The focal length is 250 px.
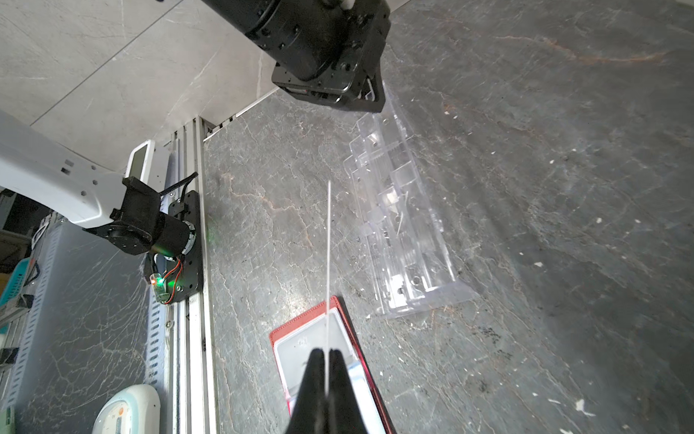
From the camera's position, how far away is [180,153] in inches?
22.06

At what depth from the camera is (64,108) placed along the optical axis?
485mm

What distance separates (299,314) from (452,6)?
532 mm

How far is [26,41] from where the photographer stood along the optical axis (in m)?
0.39

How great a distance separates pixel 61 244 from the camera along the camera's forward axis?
1.895ft

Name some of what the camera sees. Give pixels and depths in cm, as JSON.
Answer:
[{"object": "card holder", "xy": [293, 326], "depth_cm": 31.7}]

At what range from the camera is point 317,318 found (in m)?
0.31

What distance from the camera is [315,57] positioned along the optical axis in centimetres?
18.1

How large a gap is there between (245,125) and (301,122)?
0.14 m

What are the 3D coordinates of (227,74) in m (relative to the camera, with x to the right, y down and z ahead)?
(-0.274, -0.303, 0.553)

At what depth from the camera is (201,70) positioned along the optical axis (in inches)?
20.80

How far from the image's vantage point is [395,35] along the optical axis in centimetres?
47.1

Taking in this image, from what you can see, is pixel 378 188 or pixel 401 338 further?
pixel 378 188

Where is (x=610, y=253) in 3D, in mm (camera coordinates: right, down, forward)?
(246, 32, 260)

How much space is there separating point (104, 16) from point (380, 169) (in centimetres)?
54.2

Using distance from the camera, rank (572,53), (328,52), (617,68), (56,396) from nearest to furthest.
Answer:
1. (328,52)
2. (617,68)
3. (572,53)
4. (56,396)

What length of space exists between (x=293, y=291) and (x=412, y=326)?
0.16 metres

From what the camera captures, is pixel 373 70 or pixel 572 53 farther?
pixel 572 53
